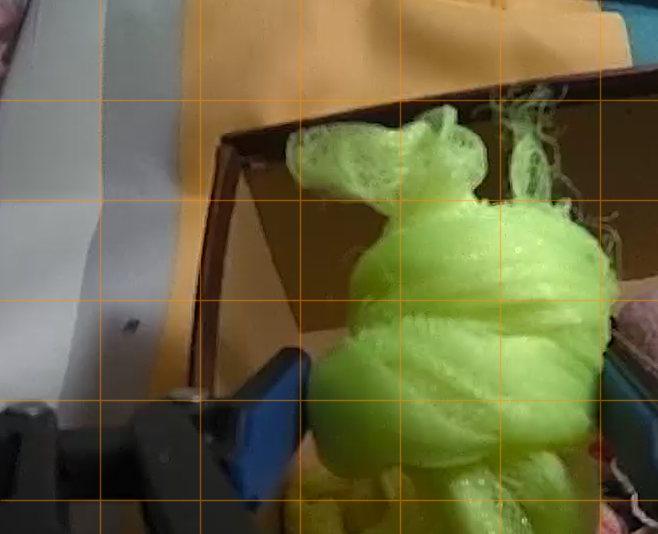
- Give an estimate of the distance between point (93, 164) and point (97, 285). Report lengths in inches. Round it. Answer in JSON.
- {"estimate_in": 3}
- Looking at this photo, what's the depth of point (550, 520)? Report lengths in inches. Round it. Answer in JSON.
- {"estimate_in": 5}
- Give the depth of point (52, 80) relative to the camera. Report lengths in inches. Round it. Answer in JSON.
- {"estimate_in": 14}
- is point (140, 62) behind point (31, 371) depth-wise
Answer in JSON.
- {"estimate": true}
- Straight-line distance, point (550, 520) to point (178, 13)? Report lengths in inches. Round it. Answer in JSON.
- {"estimate_in": 12}
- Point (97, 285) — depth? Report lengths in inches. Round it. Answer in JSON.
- {"estimate_in": 12}
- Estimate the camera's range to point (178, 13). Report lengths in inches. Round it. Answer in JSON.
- {"estimate_in": 14}
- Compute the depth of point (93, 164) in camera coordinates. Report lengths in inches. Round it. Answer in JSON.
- {"estimate_in": 14}
